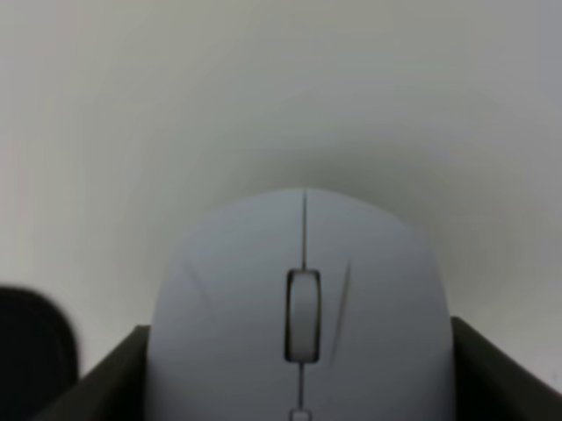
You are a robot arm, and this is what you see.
[INFO] estimated depth of the spot at pixel (199,74): 0.137 meters
[INFO] d(the spot at pixel (117,155), the spot at pixel (536,152)): 0.112 meters
[INFO] distance camera to the spot at pixel (536,152): 0.143 meters
[INFO] camera depth of the spot at pixel (118,28): 0.134 meters
